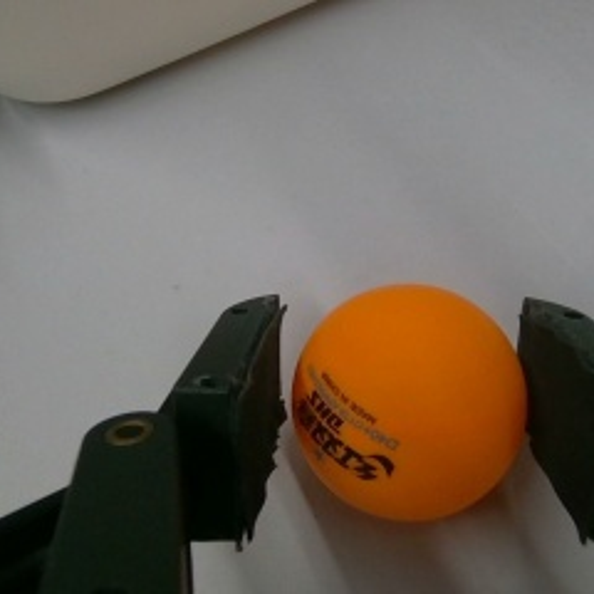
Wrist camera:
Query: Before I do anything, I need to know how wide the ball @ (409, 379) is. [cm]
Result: about 3.2 cm
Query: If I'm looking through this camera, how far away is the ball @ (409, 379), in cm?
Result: about 6.5 cm
